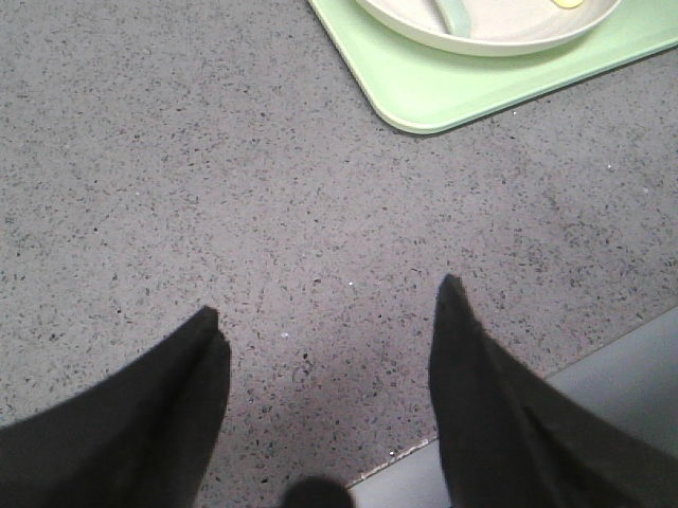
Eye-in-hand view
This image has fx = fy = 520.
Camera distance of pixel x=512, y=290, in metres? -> Its depth is about 0.294 metres.
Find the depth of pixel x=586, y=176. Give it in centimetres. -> Around 33.4 centimetres.
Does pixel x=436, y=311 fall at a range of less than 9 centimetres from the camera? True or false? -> False
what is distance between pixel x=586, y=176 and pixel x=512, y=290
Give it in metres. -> roughly 0.100 metres
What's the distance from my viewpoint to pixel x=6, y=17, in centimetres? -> The camera is 37.7 centimetres from pixel x=6, y=17.
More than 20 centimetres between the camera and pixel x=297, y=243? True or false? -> True
